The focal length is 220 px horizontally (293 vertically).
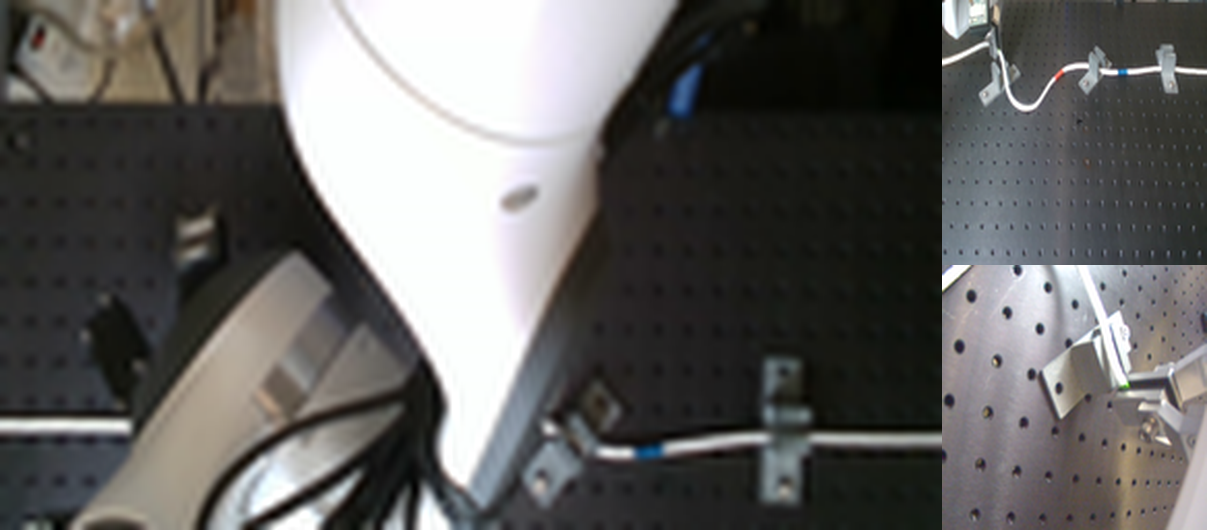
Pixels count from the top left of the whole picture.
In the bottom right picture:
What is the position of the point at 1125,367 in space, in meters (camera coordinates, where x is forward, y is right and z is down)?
(0.156, 0.035, -0.017)

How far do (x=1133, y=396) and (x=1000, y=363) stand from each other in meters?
0.083

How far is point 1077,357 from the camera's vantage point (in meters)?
0.155

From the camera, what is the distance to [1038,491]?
0.148 meters

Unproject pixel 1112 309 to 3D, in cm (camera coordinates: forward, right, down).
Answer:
(18.7, 3.2, -6.0)

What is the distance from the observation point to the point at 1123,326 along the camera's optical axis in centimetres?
18.5

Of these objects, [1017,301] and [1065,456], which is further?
[1065,456]

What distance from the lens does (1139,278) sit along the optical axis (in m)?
0.210

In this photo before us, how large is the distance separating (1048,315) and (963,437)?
0.277ft

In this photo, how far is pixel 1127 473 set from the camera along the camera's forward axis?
0.668 ft

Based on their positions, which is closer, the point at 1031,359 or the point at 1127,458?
the point at 1031,359

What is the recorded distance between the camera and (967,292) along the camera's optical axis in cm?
11.9

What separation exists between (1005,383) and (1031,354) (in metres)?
0.024

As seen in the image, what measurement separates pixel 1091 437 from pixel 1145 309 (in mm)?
121

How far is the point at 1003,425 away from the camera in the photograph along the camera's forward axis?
132 mm

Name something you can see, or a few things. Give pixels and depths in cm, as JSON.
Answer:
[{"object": "fixture", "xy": [1077, 369], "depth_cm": 16.0}, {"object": "black perforated board", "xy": [994, 431], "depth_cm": 12.9}]

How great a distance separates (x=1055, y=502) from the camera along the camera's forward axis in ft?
0.512

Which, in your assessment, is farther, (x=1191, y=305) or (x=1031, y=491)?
(x=1191, y=305)
